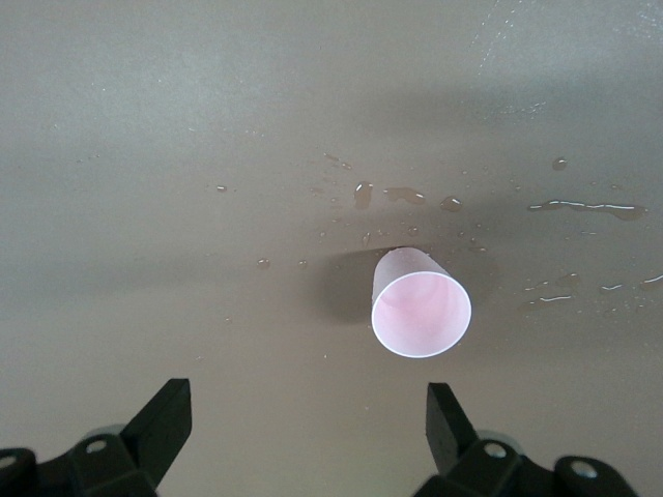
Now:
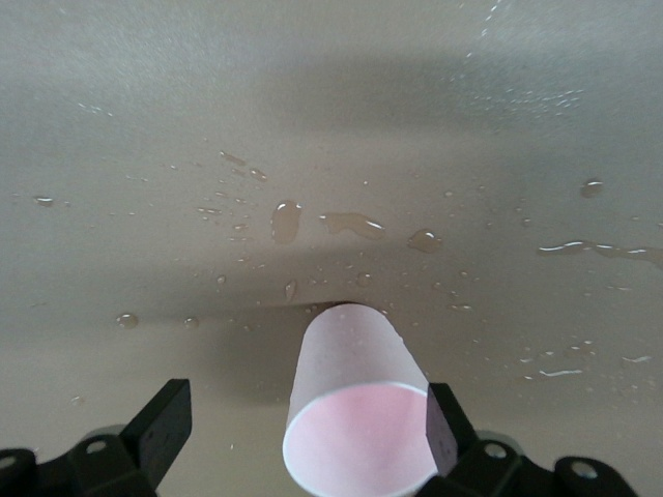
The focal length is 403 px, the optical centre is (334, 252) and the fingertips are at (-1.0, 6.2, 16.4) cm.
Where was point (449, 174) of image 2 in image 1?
[464, 159]
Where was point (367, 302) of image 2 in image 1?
[415, 247]
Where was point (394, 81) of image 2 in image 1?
[427, 105]
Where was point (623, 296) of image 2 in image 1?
[593, 239]
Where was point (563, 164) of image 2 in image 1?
[538, 149]
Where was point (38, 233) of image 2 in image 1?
[217, 208]
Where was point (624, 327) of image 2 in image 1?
[598, 262]
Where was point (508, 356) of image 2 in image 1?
[515, 286]
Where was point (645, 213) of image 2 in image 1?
[601, 179]
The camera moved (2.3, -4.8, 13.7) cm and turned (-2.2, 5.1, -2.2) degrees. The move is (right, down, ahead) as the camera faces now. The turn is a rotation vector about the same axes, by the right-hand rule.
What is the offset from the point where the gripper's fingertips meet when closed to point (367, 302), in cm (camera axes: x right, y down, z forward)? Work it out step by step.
In image 1: (415, 247)
Lens distortion: small
With the camera's turn undone = (415, 247) rotated by (2.2, -5.1, 2.2) degrees = (379, 234)
Parallax in y = 234 − 302 = -68 px
Pixels from centre = 234 − 252 = -18 px
Depth = (focal length × move down − pixels from centre × move ahead) / parallax = (403 × (-4.8) − (-18) × 13.7) / (-68) = (-1934.4 − (-246.6)) / (-68) = -1687.8 / (-68) = 24.8 cm
Right of the camera = (x − centre x) × depth / focal length = (367 − 334) × 24.8 / 403 = 2.0 cm
Down from the camera = (y − centre y) × depth / focal length = (302 − 252) × 24.8 / 403 = 3.1 cm
From the fingertips = (right, down, depth) − fingertips = (2.0, 3.1, 24.8) − (-1.0, 6.2, 16.4) = (3.0, -3.1, 8.4) cm
Would the fingertips close on that exact spot? no
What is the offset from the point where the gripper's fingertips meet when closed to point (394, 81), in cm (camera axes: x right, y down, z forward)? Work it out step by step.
In image 1: (427, 105)
Lens distortion: small
With the camera's turn undone = (427, 105) rotated by (2.2, -5.1, 2.2) degrees = (397, 93)
Parallax in y = 93 − 81 = 12 px
Pixels from centre = 93 − 252 = -159 px
Depth = (focal length × move down − pixels from centre × move ahead) / parallax = (403 × (-4.8) − (-159) × 13.7) / 12 = (-1934.4 − (-2178.3)) / 12 = 243.9 / 12 = 20.3 cm
Right of the camera = (x − centre x) × depth / focal length = (394 − 334) × 20.3 / 403 = 3.0 cm
Down from the camera = (y − centre y) × depth / focal length = (81 − 252) × 20.3 / 403 = -8.6 cm
From the fingertips = (right, down, depth) − fingertips = (3.0, -8.6, 20.3) − (-1.0, 6.2, 16.4) = (4.0, -14.8, 3.9) cm
Would the fingertips close on that exact spot? no
